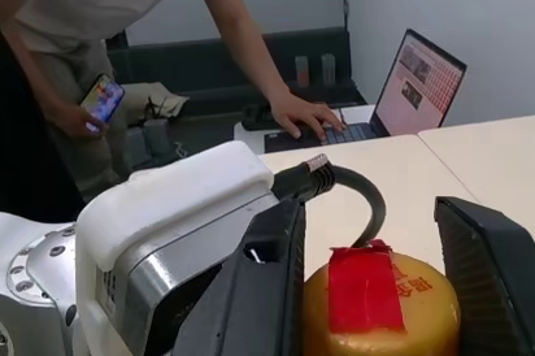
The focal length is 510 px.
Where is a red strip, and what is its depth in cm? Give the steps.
Location: (364, 300)
Edge pixels: (328, 288), (394, 285)
Apparent span = sqrt((394 - 328)^2 + (288 - 285)^2) = 66 px
Actual span: about 1.1 cm
Depth = focal length * actual span / apparent span = 510 * 1.1 / 66 = 8.5 cm
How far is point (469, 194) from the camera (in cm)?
56.2
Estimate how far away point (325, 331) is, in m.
0.08
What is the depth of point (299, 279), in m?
0.08
